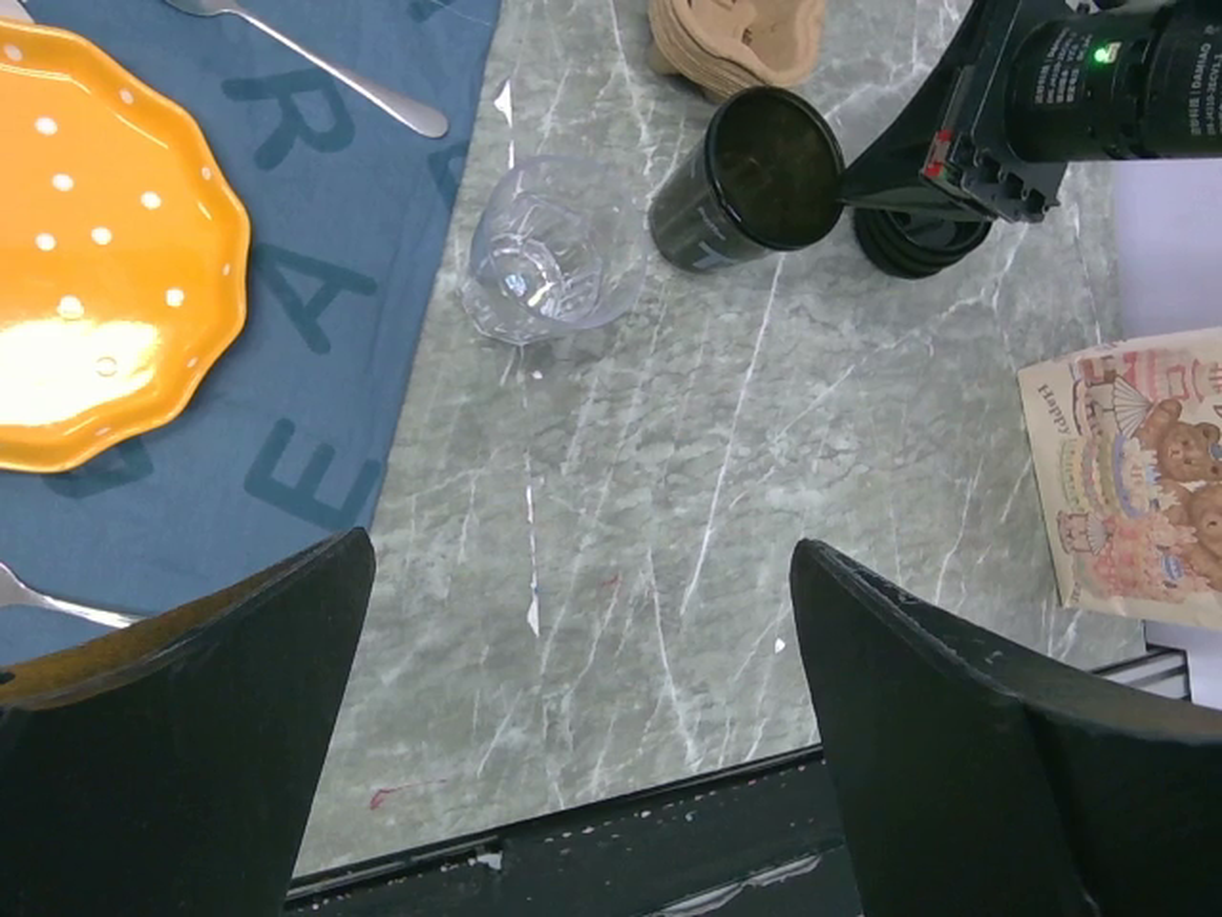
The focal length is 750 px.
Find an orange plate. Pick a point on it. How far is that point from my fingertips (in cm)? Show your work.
Where the fingertips would meet: pixel (578, 552), depth ≈ 14.9 cm
Orange plate: pixel (125, 230), depth ≈ 34.3 cm
Ahead = object depth - fingertip depth = 34.3 - 14.9 = 19.4 cm
Right of the fingertips ≈ -21.8 cm
Down from the fingertips ≈ -12.6 cm
Total distance = sqrt(ahead^2 + right^2 + down^2) = sqrt(19.4^2 + (-21.8)^2 + (-12.6)^2) = 31.8 cm
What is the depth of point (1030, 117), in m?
0.31
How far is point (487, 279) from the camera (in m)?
0.42
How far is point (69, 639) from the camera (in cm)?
33.2
